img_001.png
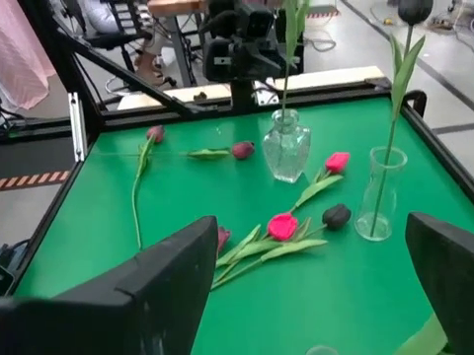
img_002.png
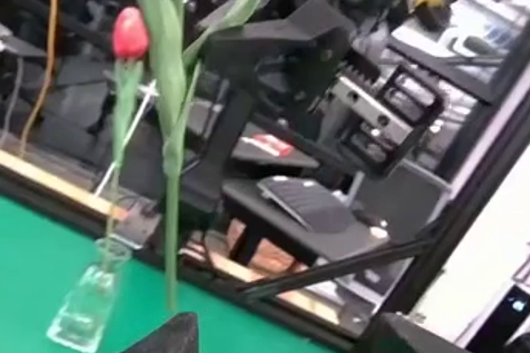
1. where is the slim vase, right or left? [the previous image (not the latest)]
Right
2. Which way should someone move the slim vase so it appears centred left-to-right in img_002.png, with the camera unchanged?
Right
